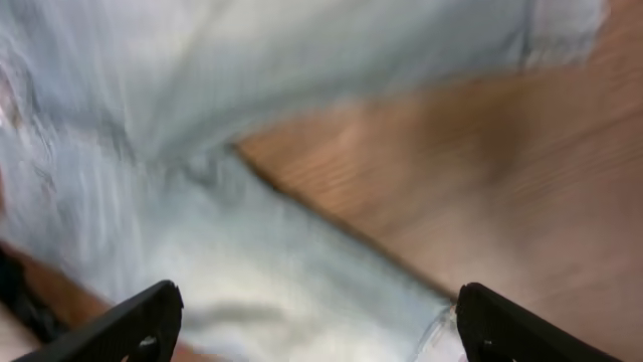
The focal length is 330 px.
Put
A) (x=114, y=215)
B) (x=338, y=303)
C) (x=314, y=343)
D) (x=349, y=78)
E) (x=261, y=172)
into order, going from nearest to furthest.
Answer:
1. (x=349, y=78)
2. (x=261, y=172)
3. (x=338, y=303)
4. (x=314, y=343)
5. (x=114, y=215)

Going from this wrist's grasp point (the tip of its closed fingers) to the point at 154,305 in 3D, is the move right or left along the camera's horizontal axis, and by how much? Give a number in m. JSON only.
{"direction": "left", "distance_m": 0.041}

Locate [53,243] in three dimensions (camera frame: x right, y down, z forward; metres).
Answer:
(-0.332, 0.081, 0.405)

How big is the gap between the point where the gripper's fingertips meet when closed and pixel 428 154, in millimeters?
167

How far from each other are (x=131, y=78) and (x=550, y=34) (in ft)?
1.037

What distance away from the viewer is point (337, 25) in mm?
221

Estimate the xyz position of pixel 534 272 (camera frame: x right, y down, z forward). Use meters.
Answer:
(0.160, 0.068, 0.239)

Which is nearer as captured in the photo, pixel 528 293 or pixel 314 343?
pixel 528 293

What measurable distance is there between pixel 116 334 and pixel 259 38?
0.221 meters

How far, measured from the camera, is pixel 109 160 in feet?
1.076

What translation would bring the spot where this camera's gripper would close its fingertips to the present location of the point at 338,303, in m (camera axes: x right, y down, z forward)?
(0.019, 0.081, 0.209)

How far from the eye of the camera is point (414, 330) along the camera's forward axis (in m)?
0.289

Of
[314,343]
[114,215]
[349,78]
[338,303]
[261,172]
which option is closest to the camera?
[349,78]

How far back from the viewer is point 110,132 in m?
0.315

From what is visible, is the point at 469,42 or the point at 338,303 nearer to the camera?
the point at 469,42

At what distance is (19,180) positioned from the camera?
381 mm

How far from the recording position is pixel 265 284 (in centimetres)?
32.2

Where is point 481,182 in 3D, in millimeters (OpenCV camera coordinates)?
(115, 2, 228)

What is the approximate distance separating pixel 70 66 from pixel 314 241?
279mm

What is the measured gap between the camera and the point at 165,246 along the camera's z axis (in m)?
0.347

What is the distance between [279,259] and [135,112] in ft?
0.625

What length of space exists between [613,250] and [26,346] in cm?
65.4

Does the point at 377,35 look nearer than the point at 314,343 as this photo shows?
Yes

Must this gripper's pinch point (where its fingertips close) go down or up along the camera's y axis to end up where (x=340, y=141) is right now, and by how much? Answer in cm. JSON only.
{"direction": "up", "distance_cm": 6.4}

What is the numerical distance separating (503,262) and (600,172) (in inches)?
3.43

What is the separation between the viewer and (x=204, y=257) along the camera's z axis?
1.100 feet

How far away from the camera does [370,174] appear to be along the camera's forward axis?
25.1 centimetres
